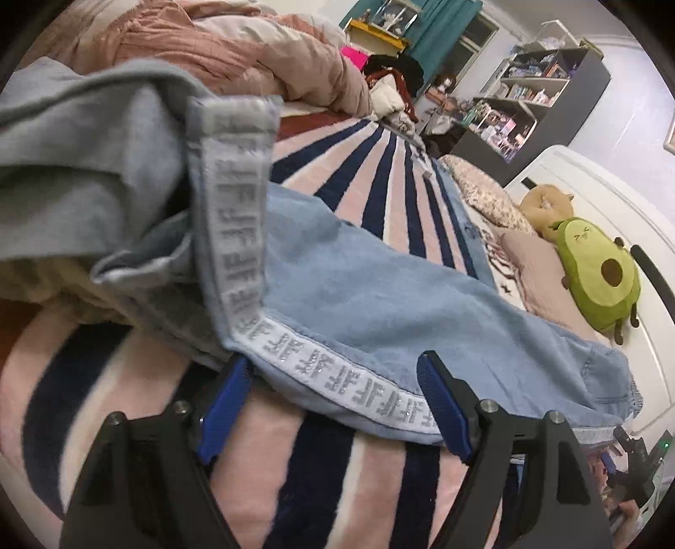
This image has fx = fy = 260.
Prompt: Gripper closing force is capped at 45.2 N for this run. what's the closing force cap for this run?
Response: 45.2 N

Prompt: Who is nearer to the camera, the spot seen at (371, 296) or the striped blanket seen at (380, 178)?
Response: spot seen at (371, 296)

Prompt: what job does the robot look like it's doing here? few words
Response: handling or folding clothing

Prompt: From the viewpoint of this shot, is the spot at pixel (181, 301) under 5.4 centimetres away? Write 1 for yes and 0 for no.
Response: 0

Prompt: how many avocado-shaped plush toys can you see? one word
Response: One

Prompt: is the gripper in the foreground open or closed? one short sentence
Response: The gripper is open.

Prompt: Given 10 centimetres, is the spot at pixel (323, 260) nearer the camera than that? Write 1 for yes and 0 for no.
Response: 0

